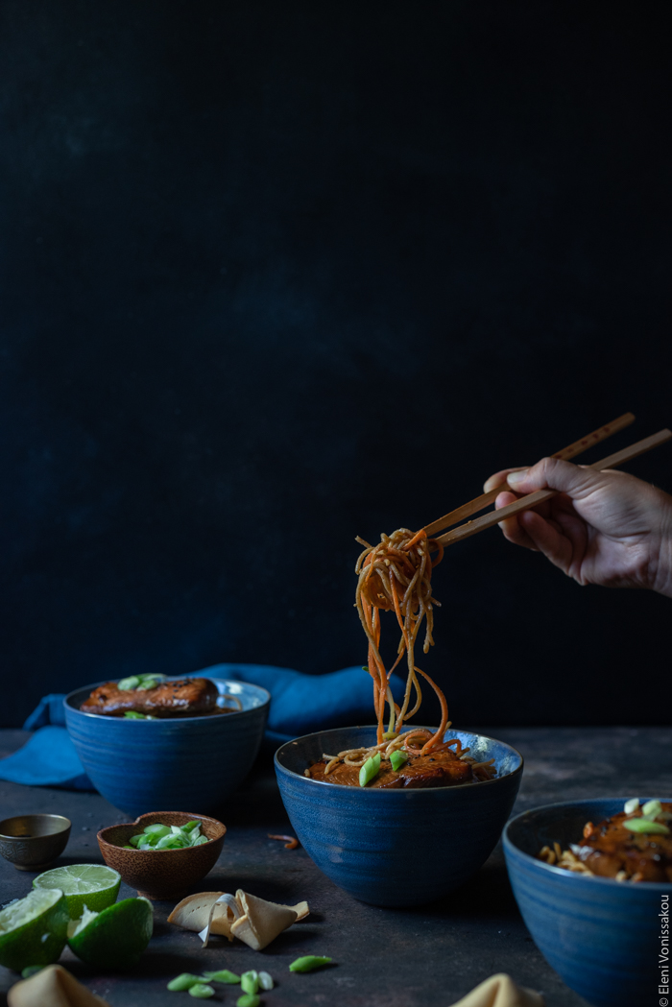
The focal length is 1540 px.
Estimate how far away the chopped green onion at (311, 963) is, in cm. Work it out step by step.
Edges: (288, 969), (331, 958)
True size ≈ 2.4 cm
Size in the image = sqrt((331 - 288)^2 + (969 - 958)^2) = 44 px
Depth = focal length * true size / size in the image = 1540 * 2.4 / 44 = 84.0 cm
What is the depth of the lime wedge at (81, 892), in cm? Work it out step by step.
Edges: (34, 888), (119, 873)
True size ≈ 4.9 cm
Size in the image = sqrt((119 - 34)^2 + (888 - 873)^2) = 86 px
Depth = focal length * true size / size in the image = 1540 * 4.9 / 86 = 87.7 cm
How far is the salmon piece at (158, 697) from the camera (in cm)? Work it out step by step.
Edges: (82, 703), (217, 697)
True size ≈ 9.5 cm
Size in the image = sqrt((217 - 82)^2 + (703 - 697)^2) = 135 px
Depth = focal length * true size / size in the image = 1540 * 9.5 / 135 = 108.4 cm
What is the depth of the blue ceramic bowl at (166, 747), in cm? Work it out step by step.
Edges: (65, 720), (267, 711)
True size ≈ 13.6 cm
Size in the image = sqrt((267 - 65)^2 + (720 - 711)^2) = 202 px
Depth = focal length * true size / size in the image = 1540 * 13.6 / 202 = 103.7 cm
